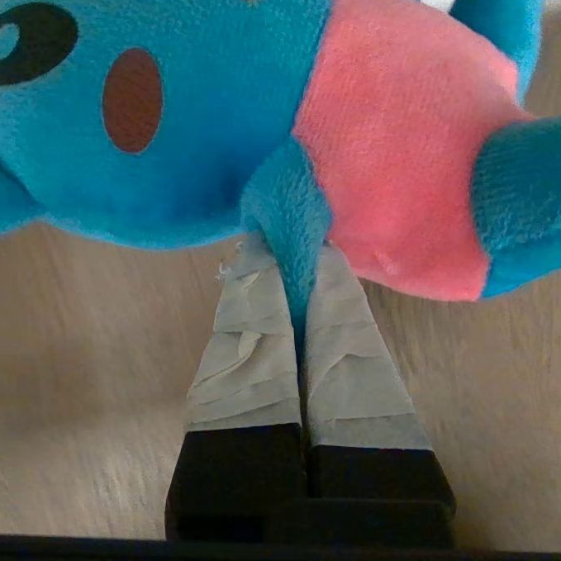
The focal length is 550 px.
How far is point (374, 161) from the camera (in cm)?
11.4
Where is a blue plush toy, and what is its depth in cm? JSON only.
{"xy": [202, 103], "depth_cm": 11.5}
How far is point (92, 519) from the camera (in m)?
0.586
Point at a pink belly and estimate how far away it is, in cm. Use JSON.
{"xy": [411, 87], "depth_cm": 11.5}
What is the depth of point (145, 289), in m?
0.562
